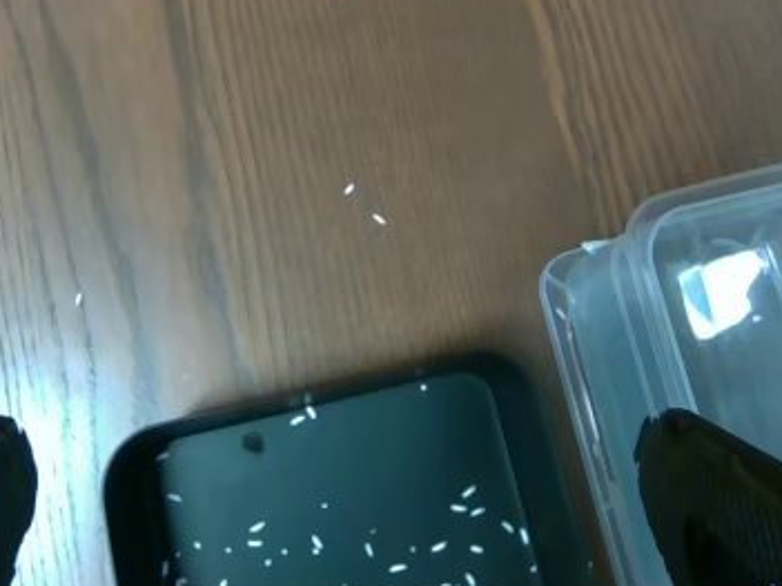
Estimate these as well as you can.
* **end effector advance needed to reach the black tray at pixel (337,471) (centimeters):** 17.1
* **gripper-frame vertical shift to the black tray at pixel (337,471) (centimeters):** down by 18.6
